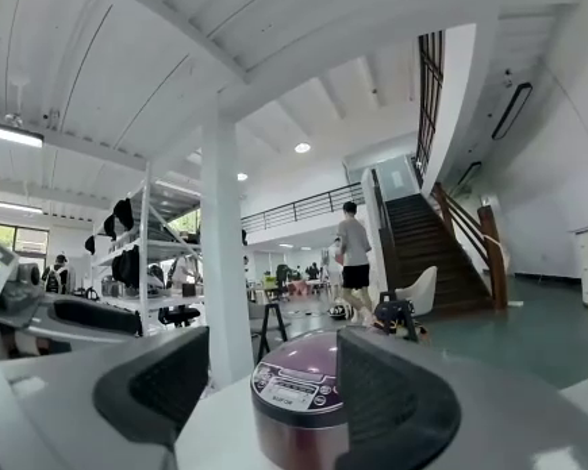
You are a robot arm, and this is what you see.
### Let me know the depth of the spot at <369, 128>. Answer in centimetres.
615.2 cm, roughly.

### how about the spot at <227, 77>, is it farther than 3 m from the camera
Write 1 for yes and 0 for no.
0

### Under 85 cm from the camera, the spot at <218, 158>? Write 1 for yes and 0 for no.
0

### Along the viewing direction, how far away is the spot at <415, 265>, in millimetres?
3402 mm.

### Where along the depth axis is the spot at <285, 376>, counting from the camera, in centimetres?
Roughly 31.0 cm.

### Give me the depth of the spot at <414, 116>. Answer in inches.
Maybe 218.3 in.

